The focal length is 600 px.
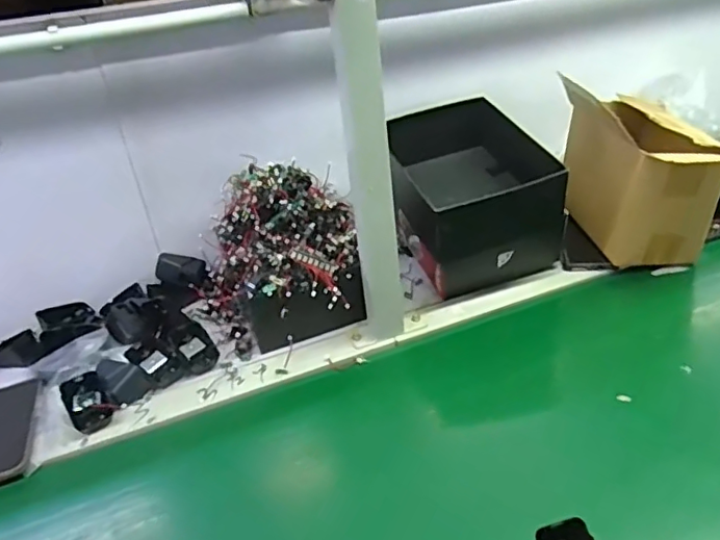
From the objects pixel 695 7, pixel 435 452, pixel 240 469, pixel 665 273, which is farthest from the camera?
pixel 695 7

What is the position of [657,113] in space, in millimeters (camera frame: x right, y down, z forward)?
(426, -224, 843)

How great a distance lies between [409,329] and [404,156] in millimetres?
270

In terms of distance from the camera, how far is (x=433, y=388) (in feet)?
2.497

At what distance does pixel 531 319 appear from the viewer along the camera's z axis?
2.680ft

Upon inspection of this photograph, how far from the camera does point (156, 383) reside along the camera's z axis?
733 mm

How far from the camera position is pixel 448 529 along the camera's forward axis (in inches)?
28.07

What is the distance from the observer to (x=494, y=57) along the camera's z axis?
3.349 feet

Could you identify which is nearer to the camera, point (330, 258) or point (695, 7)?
point (330, 258)

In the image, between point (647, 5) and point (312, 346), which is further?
point (647, 5)

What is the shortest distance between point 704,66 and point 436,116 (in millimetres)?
636

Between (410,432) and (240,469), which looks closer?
(240,469)

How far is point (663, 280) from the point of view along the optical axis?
2.762ft

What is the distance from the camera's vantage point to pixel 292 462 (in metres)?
0.702

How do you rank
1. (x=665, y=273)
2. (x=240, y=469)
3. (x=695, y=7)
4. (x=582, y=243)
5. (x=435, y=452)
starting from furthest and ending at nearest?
(x=695, y=7) > (x=582, y=243) > (x=665, y=273) > (x=435, y=452) > (x=240, y=469)

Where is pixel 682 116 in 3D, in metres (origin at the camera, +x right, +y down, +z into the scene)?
(0.580, -0.277, 1.056)

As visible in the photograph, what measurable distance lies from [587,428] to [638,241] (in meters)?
0.276

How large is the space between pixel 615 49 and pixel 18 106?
38.51 inches

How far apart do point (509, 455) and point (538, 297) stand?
225 mm

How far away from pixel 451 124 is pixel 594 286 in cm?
32.2

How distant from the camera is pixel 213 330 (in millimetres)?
823

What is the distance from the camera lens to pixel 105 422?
68.9 centimetres

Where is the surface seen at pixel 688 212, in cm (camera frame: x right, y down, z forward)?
(45.0, -7.8, 80.5)
